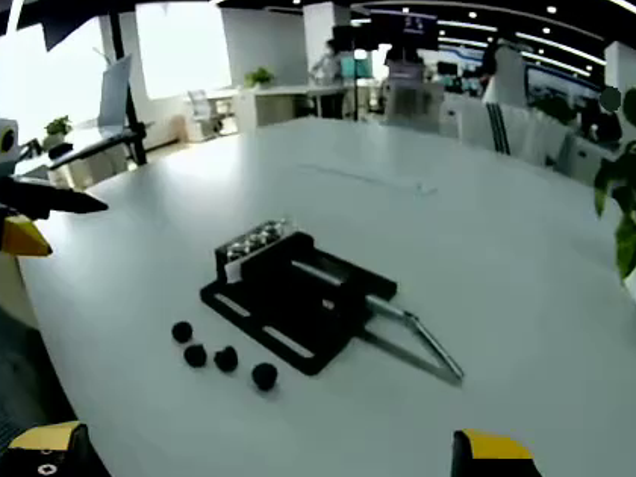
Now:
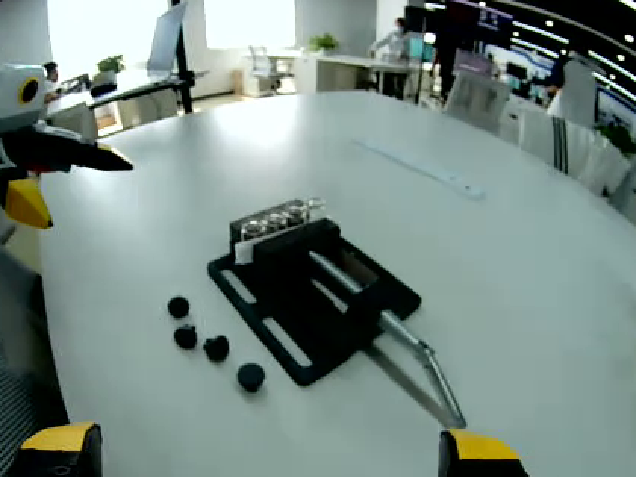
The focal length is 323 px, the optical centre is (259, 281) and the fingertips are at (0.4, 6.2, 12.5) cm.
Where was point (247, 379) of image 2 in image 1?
[261, 377]
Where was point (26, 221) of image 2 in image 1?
[24, 252]
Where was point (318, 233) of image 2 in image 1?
[295, 245]
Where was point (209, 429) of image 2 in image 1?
[235, 429]
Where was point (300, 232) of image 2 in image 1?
[279, 246]
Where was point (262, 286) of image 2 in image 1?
[254, 300]
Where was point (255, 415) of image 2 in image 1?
[273, 408]
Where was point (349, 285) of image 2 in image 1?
[332, 280]
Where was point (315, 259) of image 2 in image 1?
[297, 266]
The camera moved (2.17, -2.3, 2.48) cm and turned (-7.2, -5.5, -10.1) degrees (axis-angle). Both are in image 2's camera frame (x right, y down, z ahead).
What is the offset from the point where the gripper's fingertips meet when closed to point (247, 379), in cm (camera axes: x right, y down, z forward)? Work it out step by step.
Same point in image 1: (261, 377)
Lens distortion: small
With the camera's turn undone = (261, 377) rotated by (7.2, 5.5, 10.1) degrees = (279, 336)
Disparity in y = 336 - 379 = -43 px
Pixels from centre = 336 - 281 = 55 px
Depth = (focal length * move down - pixels from centre * move ahead) / disparity = (323 * (-2.3) - 55 * 2.48) / (-43) = (-742.9 - 136.4) / (-43) = -879.3 / (-43) = 20.4 cm
Right of the camera = (x - centre x) * depth / focal length = (247 - 259) * 20.4 / 323 = -0.8 cm
Down from the camera = (y - centre y) * depth / focal length = (379 - 281) * 20.4 / 323 = 6.2 cm
Offset = (right, down, depth) - fingertips = (-0.8, 6.2, 20.4) - (0.4, 6.2, 12.5) = (-1.2, 0.0, 7.9) cm
Between the fingers? no
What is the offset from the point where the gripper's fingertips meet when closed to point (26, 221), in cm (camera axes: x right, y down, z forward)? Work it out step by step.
Same point in image 1: (24, 252)
Lens distortion: too large to triangulate
Estimated depth: about 17.7 cm
Right of the camera: about -16.1 cm
Down from the camera: about -4.2 cm
Offset = (right, down, depth) - fingertips = (-16.1, -4.2, 17.7) - (0.4, 6.2, 12.5) = (-16.5, -10.4, 5.2) cm
Between the fingers? no
